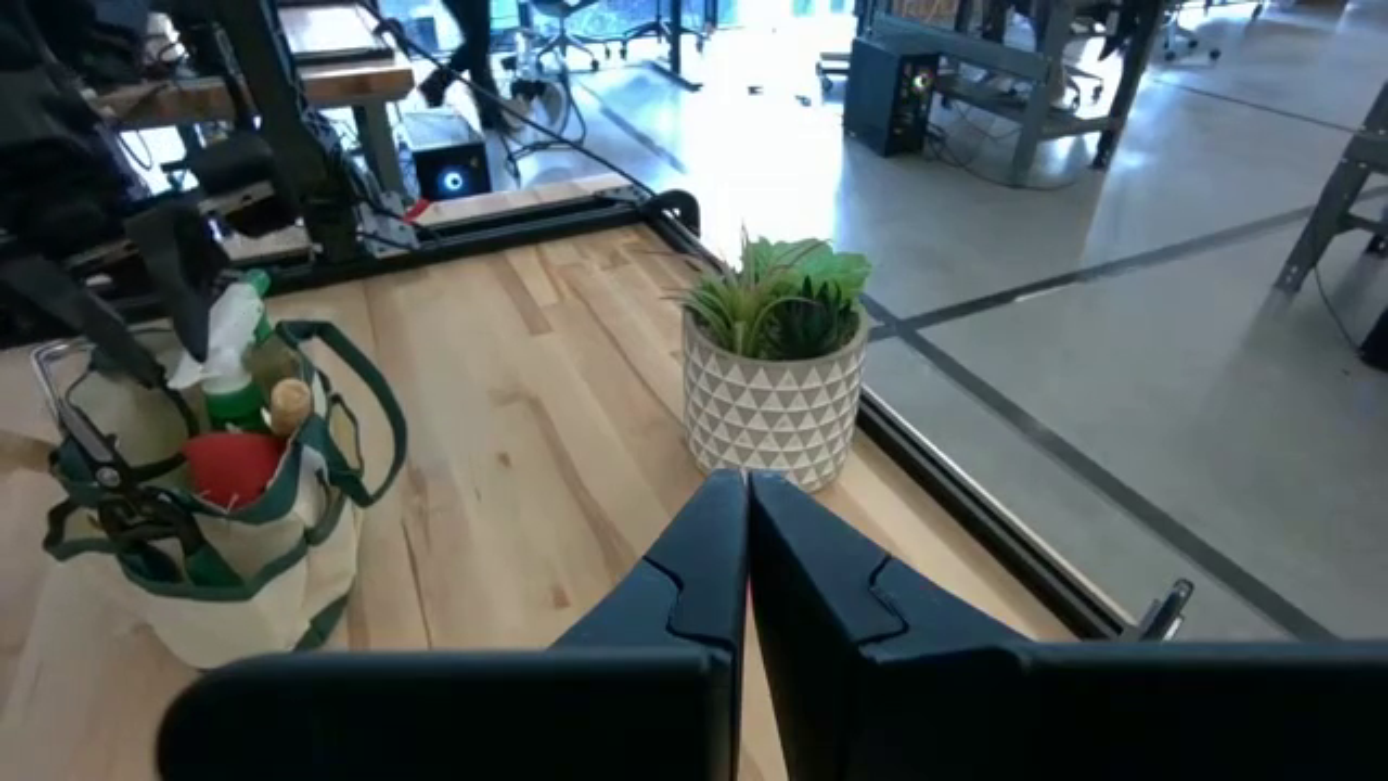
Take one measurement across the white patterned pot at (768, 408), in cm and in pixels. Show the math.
Actual span ~ 12.0 cm
Opposite edges: (686, 399), (857, 404)
Span in the image = sqrt((857 - 686)**2 + (404 - 399)**2) = 171 px
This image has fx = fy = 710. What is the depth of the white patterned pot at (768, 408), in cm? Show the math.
Distance from the camera = focal length * actual span / span in the image = 710 * 12.0 / 171 = 49.8 cm
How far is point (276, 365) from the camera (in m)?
0.433
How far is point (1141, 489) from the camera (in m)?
1.724
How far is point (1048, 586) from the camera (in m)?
0.449
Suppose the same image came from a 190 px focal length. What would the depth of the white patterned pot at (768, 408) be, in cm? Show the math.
Distance from the camera = focal length * actual span / span in the image = 190 * 12.0 / 171 = 13.3 cm
